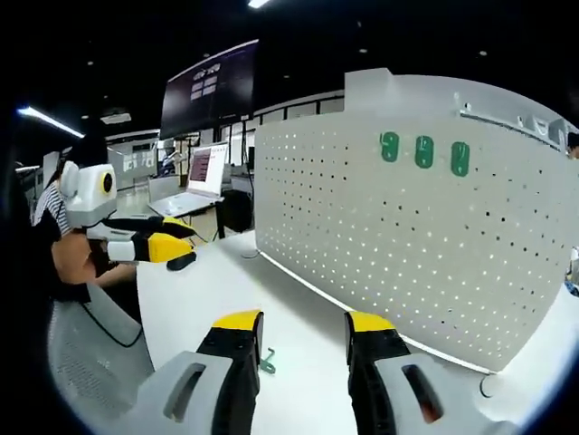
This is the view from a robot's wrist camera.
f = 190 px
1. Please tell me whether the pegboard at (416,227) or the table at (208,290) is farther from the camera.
The table
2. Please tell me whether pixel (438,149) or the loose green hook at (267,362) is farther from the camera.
The loose green hook at (267,362)
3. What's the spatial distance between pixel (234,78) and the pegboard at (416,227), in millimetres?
728 mm
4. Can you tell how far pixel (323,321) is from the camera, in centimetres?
33.0 cm
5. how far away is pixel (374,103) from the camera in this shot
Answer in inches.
89.6 in
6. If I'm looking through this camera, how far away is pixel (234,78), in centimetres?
52.3 cm
